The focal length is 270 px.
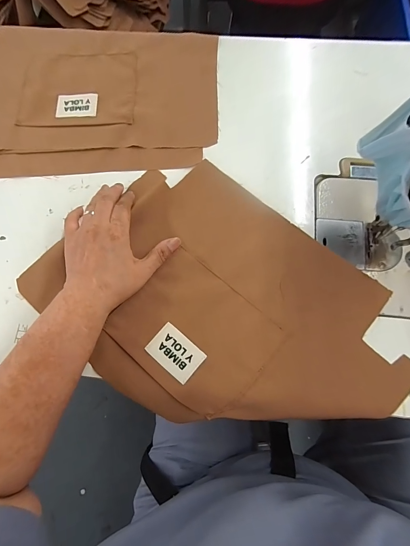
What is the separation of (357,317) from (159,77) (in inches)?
16.87

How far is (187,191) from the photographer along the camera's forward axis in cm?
36.0

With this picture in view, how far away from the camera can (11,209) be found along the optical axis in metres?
0.34

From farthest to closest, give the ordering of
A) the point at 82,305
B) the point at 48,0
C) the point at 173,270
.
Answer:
the point at 48,0 > the point at 173,270 > the point at 82,305

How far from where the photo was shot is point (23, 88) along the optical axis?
1.344ft

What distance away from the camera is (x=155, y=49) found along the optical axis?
44.5 cm

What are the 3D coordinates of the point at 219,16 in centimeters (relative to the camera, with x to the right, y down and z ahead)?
(5.0, -120.8, 145.5)

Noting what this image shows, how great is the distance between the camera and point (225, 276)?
12.85 inches

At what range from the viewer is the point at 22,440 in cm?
21.2

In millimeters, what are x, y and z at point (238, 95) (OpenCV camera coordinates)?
(43, -253, 431)

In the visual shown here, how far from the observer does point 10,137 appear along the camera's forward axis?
1.231ft

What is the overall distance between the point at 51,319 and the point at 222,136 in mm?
329

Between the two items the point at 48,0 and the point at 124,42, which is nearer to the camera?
the point at 124,42

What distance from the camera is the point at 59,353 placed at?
9.46 inches

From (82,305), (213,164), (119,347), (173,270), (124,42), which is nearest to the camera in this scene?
(82,305)

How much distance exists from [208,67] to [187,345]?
411mm

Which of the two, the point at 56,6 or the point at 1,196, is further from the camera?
the point at 56,6

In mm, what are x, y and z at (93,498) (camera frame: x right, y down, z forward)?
(-389, 787, 816)

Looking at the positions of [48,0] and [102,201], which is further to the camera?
[48,0]

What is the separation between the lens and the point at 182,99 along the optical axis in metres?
0.42

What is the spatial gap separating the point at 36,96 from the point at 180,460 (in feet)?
1.97

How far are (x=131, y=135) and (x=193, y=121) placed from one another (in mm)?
90

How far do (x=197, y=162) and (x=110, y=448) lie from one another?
102.5 centimetres
